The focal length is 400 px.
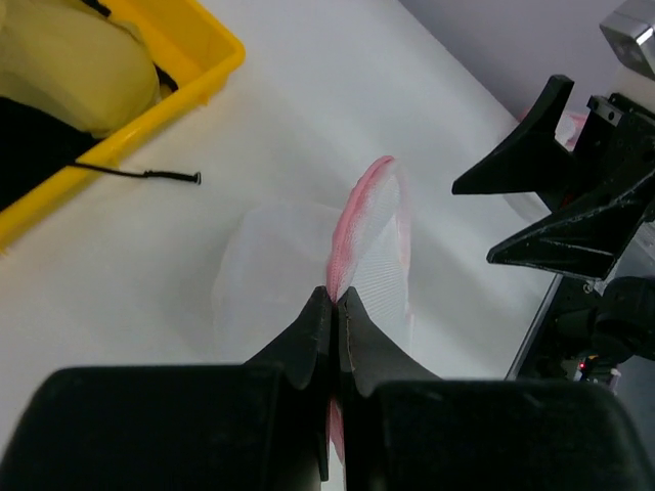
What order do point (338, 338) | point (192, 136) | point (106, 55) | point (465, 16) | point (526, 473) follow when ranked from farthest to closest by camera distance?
point (465, 16) > point (192, 136) > point (106, 55) > point (338, 338) > point (526, 473)

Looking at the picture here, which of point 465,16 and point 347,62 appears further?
point 465,16

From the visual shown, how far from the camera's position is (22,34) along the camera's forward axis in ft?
1.134

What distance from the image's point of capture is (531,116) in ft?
1.082

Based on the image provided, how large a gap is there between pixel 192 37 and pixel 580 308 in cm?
62.7

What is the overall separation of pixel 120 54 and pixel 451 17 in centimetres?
49.8

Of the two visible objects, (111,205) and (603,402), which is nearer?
(603,402)

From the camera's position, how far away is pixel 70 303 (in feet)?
1.199

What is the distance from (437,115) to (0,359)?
591 mm

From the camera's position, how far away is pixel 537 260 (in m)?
0.284

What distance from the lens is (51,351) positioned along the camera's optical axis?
350 millimetres

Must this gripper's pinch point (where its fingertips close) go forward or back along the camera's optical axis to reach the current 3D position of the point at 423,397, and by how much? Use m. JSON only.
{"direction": "back", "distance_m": 0.117}

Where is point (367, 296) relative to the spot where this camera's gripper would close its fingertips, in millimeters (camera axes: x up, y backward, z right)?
(-4, -38, 16)

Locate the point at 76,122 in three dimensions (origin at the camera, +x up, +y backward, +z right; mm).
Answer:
(119, -380, -246)

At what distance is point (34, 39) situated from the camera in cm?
35.1

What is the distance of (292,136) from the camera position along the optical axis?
500 millimetres

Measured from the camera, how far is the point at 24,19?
348 mm

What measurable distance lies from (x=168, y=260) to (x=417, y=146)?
0.364 metres

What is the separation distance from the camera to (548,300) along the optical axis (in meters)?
0.571

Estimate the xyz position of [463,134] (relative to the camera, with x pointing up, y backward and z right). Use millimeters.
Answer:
(170, -608, 199)

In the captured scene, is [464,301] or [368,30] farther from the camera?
[368,30]

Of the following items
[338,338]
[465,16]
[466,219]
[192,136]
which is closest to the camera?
[338,338]

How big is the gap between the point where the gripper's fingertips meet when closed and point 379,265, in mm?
45

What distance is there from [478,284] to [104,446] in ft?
1.808

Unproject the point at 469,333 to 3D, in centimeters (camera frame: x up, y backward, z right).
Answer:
(-11.2, -51.0, 17.5)

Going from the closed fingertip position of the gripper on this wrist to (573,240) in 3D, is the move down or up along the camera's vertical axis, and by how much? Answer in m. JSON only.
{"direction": "up", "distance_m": 0.023}

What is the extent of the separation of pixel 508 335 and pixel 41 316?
1.736 ft
